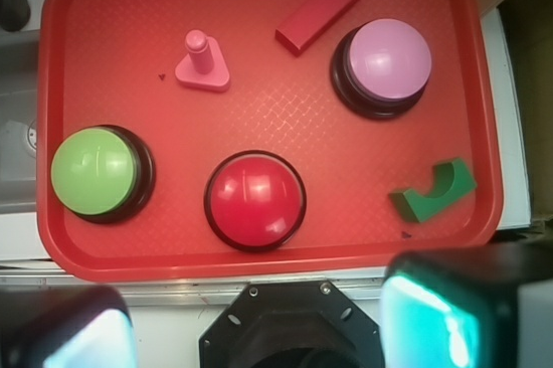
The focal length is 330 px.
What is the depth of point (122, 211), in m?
0.272
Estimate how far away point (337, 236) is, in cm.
29.1
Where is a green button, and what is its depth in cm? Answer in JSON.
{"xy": [97, 170], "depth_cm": 25.6}
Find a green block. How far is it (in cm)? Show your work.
Pixel: (434, 191)
Edge pixels: (398, 214), (469, 169)
Span in the image = sqrt((469 - 398)^2 + (214 - 169)^2) = 84 px
True span ≈ 6.8 cm
Distance = focal length * true span / span in the image = 330 * 6.8 / 84 = 26.7 cm
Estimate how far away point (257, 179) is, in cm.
25.0
